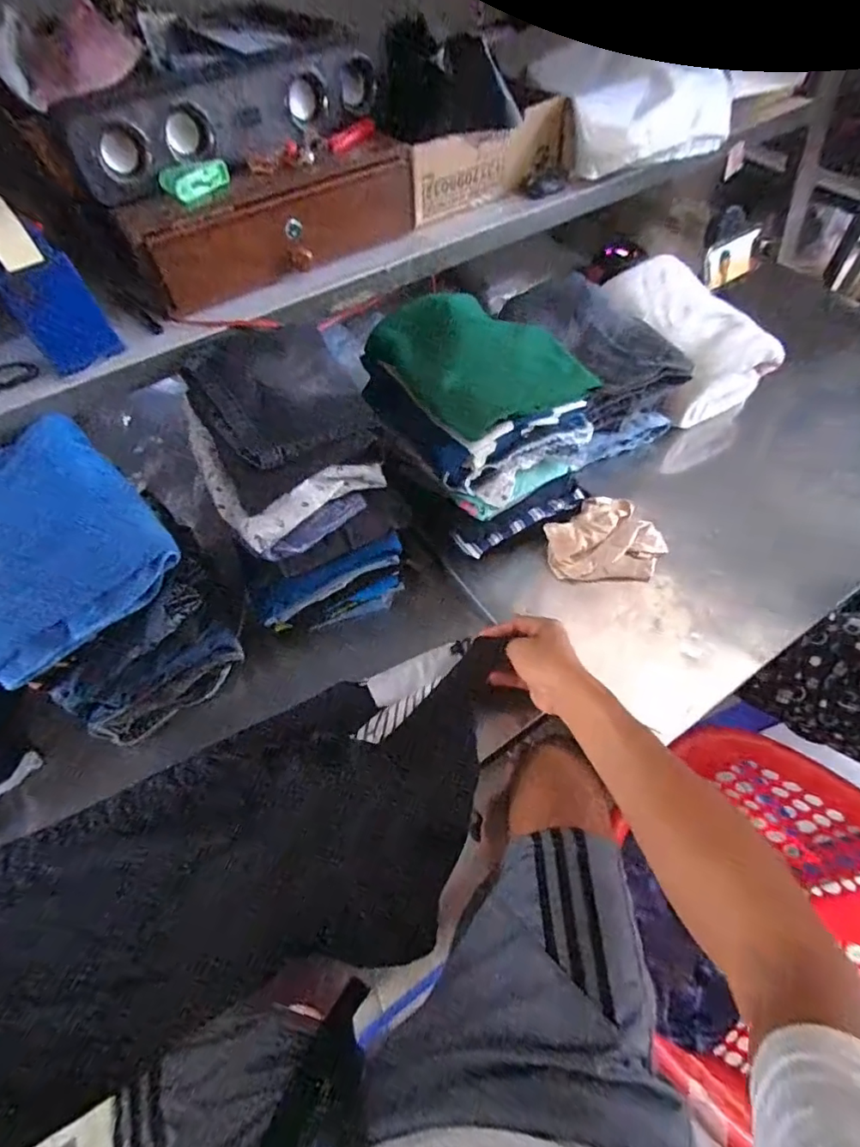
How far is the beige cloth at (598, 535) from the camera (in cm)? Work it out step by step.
Endpoints: (546, 544), (667, 544)
Real size ≈ 16.4 cm
Apparent size = 667 − 546 = 121 px
Focal length ≈ 510 px
Depth = focal length × real size / apparent size = 510 × 16.4 / 121 = 69.1 cm
